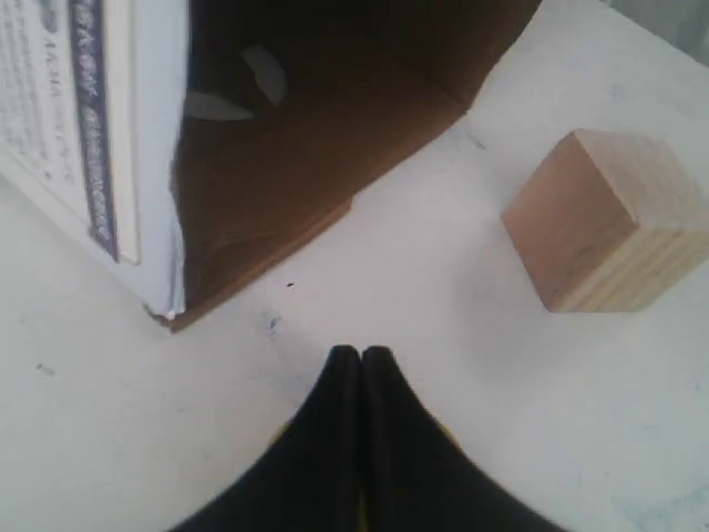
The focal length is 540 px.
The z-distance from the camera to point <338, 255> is 0.231 metres.
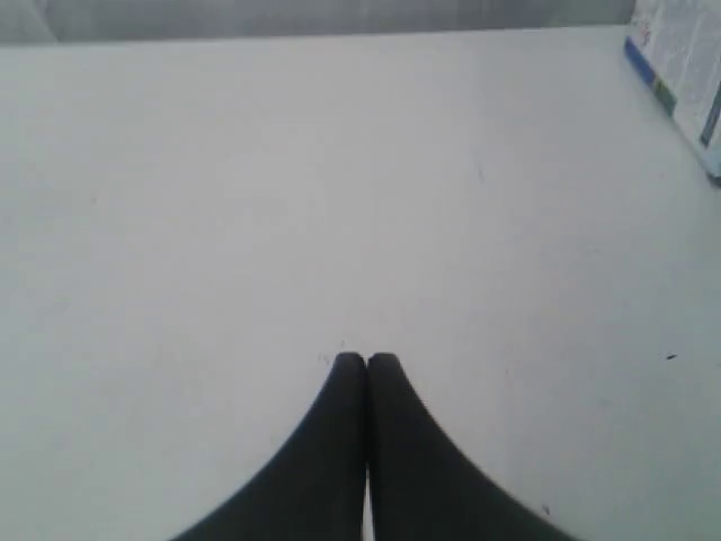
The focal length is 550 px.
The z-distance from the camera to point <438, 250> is 0.414 metres.
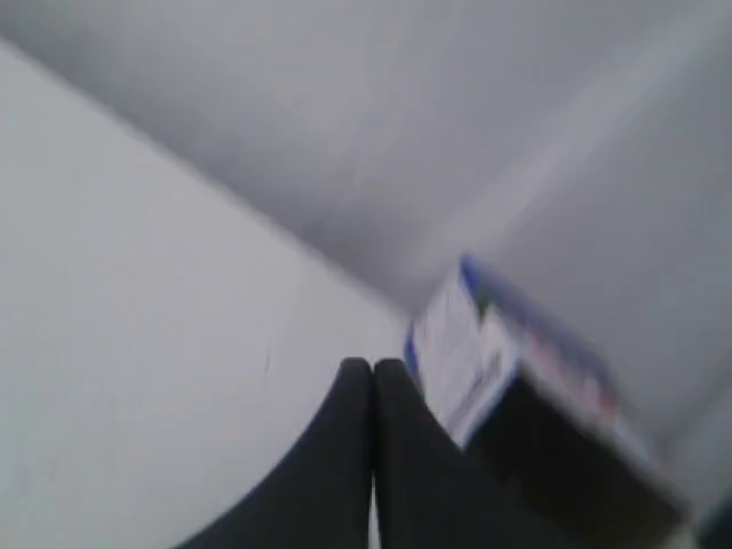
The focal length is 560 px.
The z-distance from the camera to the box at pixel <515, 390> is 0.510 metres.
